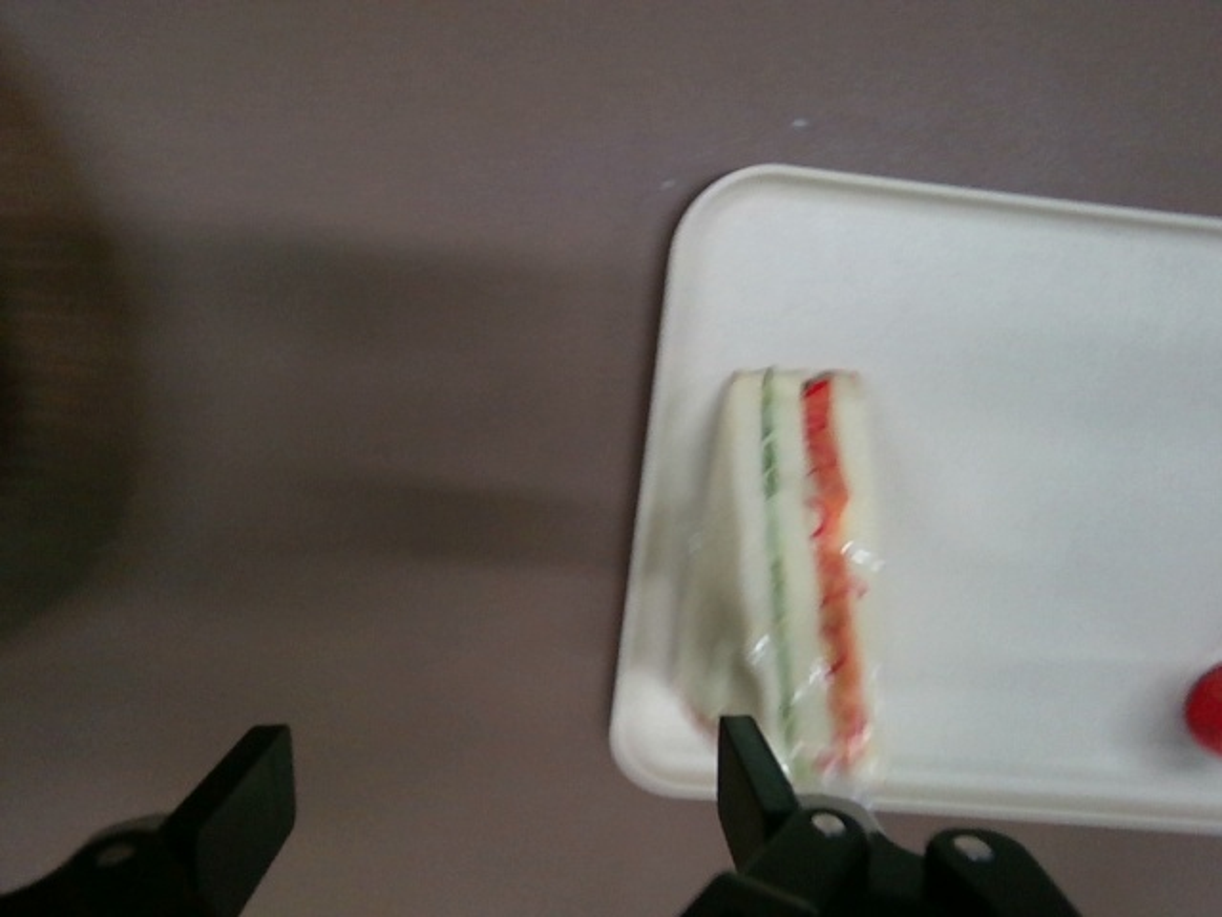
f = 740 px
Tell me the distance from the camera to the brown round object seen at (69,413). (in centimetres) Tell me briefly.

Approximately 28.7 centimetres.

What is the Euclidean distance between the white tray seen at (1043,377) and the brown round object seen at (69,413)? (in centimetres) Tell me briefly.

roughly 38.3 centimetres

